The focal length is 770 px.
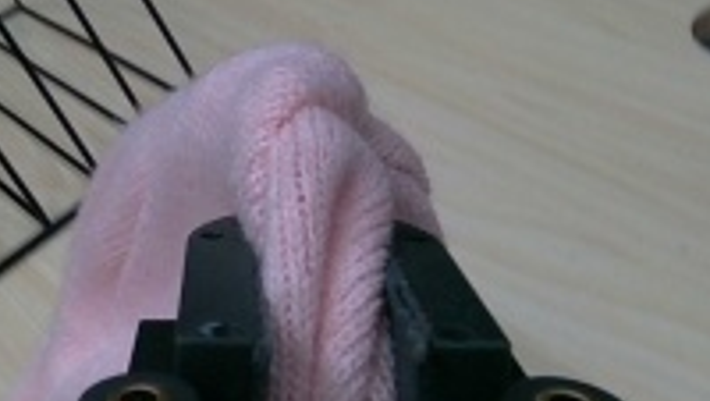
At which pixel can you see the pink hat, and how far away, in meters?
(314,204), 0.095 meters

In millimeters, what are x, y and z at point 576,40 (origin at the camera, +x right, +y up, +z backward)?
(98, 72, -371)

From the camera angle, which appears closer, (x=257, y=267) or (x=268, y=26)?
(x=257, y=267)

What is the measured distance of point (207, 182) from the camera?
0.411 ft

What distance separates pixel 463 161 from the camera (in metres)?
0.324

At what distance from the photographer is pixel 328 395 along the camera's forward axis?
3.41 inches

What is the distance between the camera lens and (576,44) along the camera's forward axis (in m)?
0.370

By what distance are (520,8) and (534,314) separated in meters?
0.182

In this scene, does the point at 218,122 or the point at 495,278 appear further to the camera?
the point at 495,278

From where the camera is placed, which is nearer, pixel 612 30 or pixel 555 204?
pixel 555 204

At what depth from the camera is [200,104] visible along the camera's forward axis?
0.423 feet

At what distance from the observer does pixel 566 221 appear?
0.975 ft

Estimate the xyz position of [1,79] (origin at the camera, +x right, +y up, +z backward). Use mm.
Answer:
(-194, 67, -403)

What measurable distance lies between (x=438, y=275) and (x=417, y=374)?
0.015 metres

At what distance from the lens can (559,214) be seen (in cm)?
29.9

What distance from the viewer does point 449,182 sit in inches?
12.43

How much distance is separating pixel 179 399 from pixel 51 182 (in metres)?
0.299
